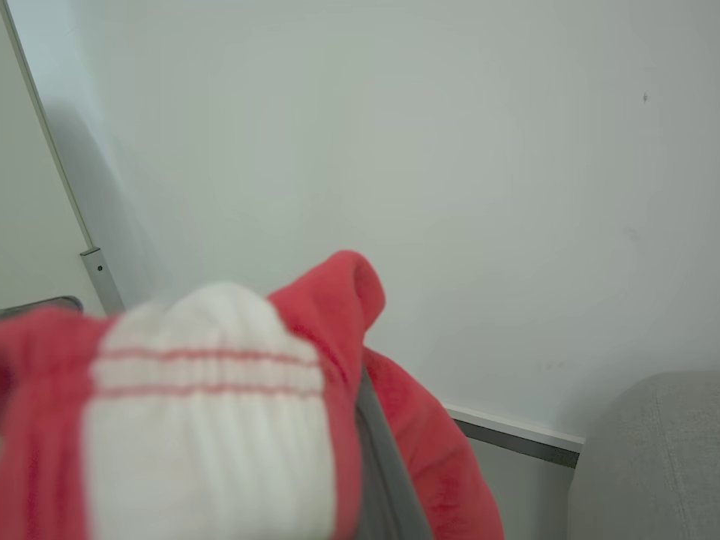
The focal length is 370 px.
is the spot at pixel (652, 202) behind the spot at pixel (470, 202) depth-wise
no
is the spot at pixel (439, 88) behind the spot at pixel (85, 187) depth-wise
no
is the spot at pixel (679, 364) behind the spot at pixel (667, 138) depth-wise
yes
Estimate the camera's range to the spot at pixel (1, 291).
57.0 cm
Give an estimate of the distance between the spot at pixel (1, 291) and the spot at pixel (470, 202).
79.7 cm
